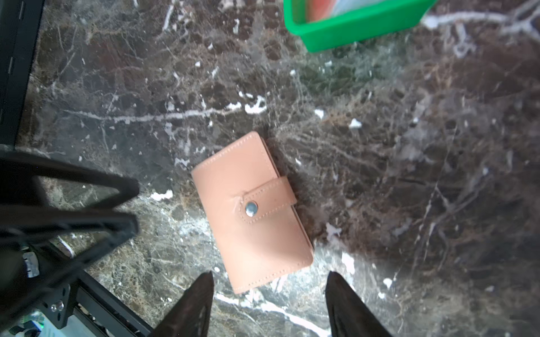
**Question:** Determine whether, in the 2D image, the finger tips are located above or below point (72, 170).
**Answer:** below

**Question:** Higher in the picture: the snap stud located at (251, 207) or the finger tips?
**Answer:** the snap stud located at (251, 207)

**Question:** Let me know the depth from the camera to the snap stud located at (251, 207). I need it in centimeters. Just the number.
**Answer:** 14.6

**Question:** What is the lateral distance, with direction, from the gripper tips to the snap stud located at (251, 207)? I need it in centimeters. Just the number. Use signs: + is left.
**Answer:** +1.4

